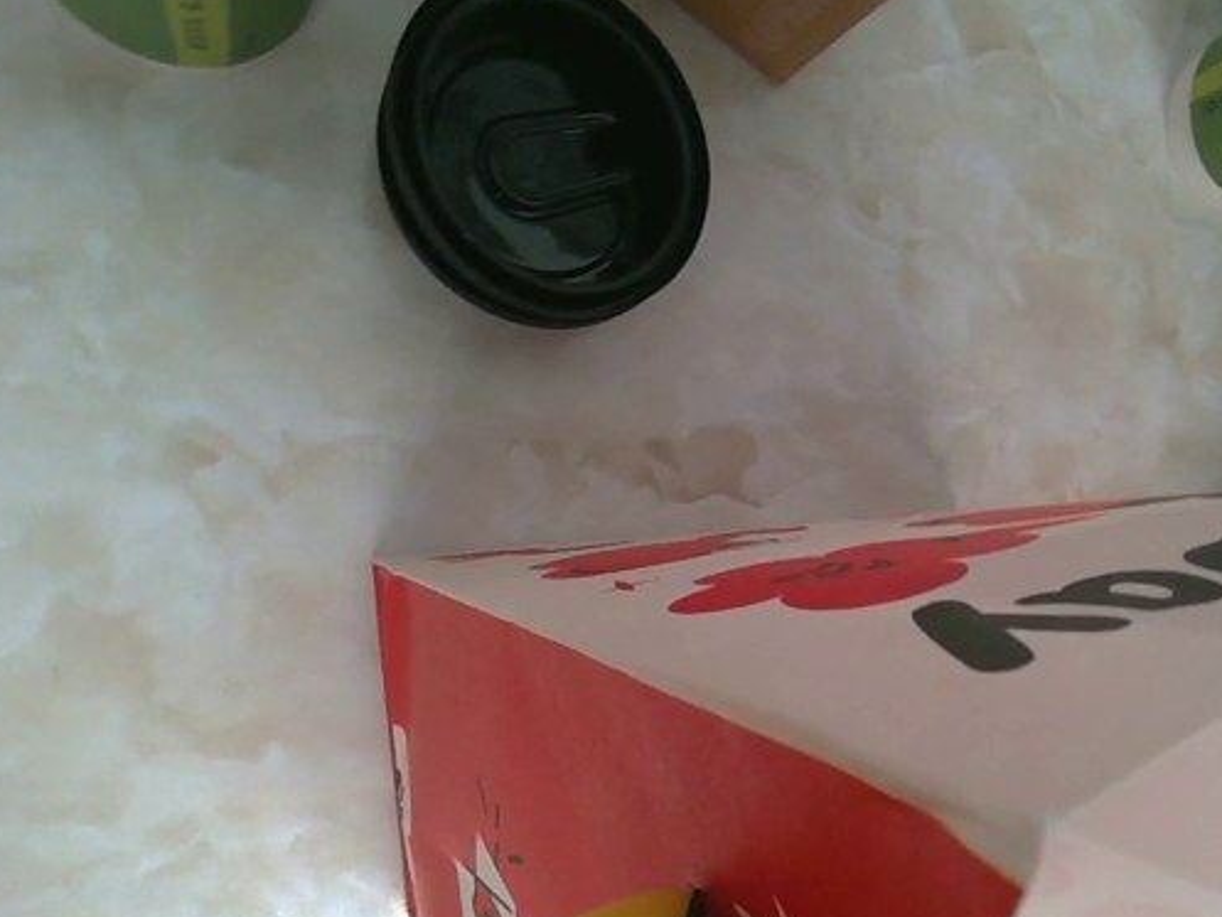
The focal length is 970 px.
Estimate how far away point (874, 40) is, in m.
0.334
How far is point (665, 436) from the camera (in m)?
0.313
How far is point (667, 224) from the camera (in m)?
0.277
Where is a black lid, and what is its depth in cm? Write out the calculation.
Location: (542, 156)
Opposite edges: (379, 158), (706, 158)
Size in the image = 706 - 379 = 327 px
Real size ≈ 9.0 cm
Depth = focal length × real size / size in the image = 970 × 9.0 / 327 = 26.7 cm
